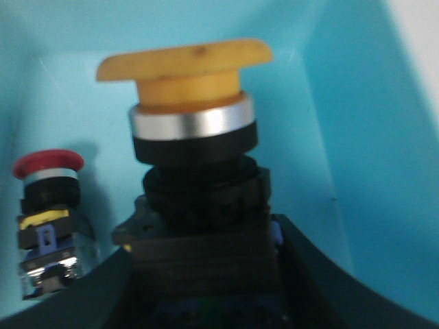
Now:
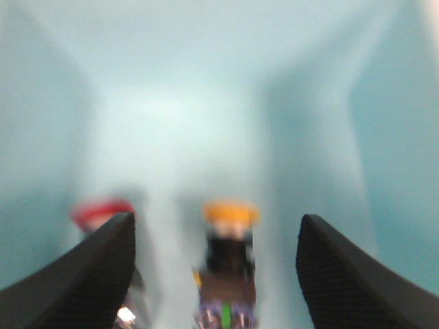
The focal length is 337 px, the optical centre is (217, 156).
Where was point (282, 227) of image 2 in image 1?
hidden
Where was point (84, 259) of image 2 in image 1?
on the gripper
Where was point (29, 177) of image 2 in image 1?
out of view
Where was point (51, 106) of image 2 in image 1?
out of view
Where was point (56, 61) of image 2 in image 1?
out of view
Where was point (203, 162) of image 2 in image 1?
hidden
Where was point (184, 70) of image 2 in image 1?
[140, 23]
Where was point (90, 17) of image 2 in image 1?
out of view
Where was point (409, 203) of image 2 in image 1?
[362, 146]
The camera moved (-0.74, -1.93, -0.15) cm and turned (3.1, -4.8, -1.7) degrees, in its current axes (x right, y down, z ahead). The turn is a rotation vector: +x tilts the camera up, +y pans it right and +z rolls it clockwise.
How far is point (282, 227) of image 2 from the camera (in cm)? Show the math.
Same point in image 1: hidden, so can't triangulate
Depth ~ 24.1 cm
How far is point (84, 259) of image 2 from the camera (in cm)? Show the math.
Same point in image 1: it moves with the camera, so can't triangulate
Depth ~ 8.2 cm
